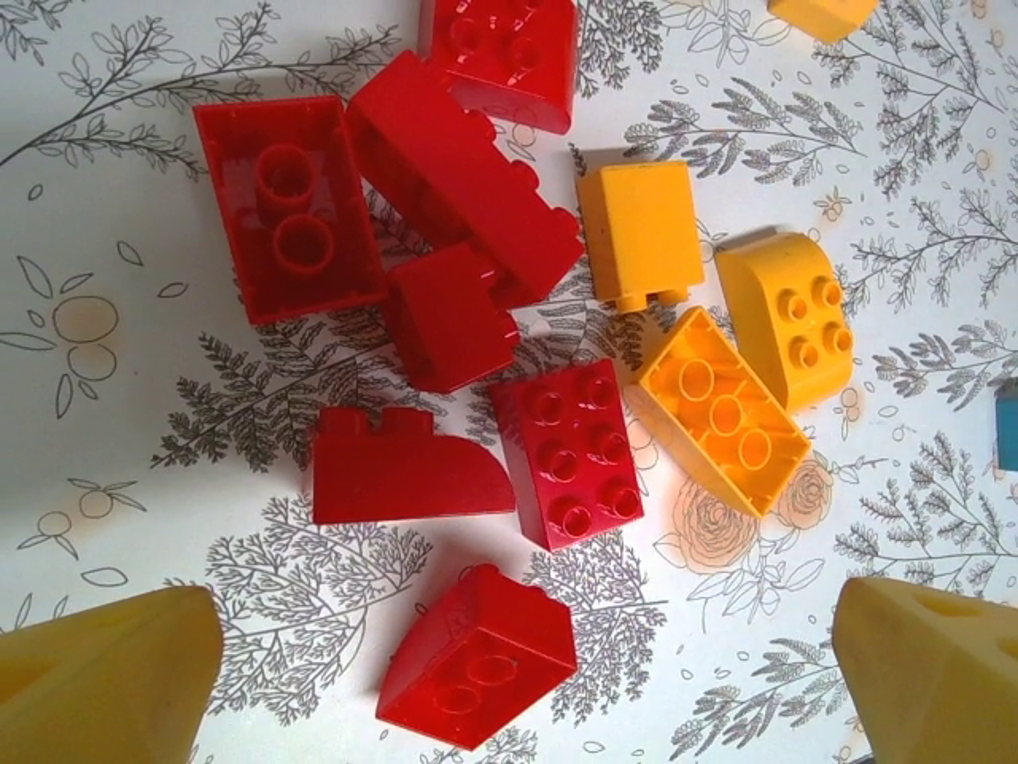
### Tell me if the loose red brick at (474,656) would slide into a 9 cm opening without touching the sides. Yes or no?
Yes

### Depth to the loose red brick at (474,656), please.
Around 15.2 cm

